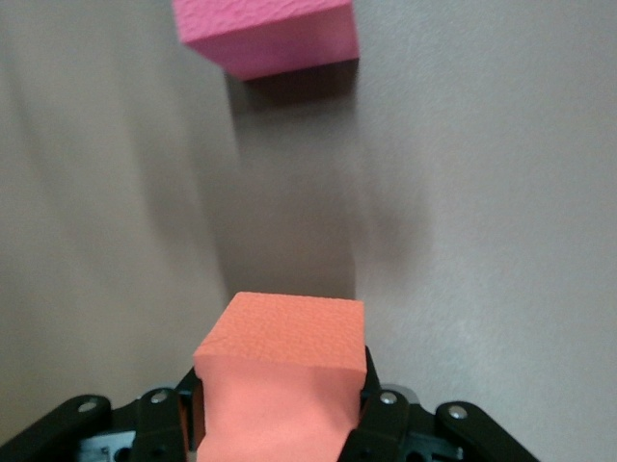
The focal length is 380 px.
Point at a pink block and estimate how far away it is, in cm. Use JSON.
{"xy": [255, 38], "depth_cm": 13.5}
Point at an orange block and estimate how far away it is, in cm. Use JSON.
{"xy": [281, 360], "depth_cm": 12.1}
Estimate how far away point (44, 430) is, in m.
0.096
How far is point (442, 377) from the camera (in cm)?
19.3
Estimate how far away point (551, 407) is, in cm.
18.6
